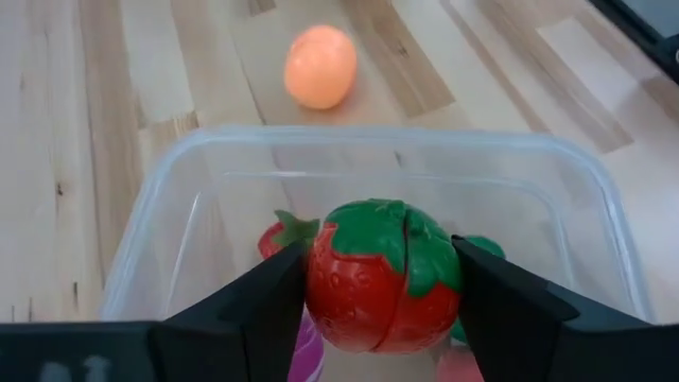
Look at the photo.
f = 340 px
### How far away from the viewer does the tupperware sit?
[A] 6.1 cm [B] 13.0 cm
[B]

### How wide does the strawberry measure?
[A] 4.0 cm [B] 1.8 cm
[A]

